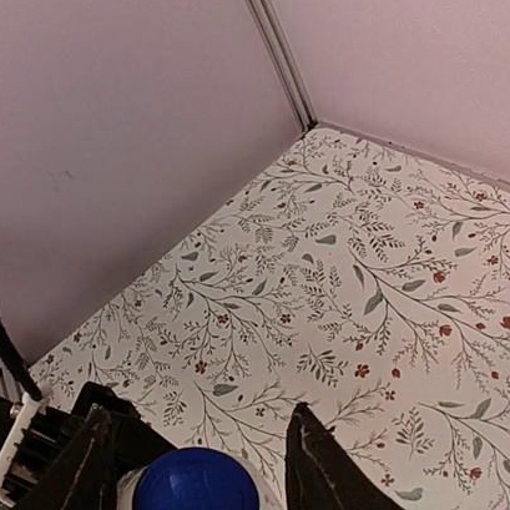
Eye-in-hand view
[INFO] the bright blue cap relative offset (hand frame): 0.1 inches to the left / 0.1 inches down / 0.5 inches back
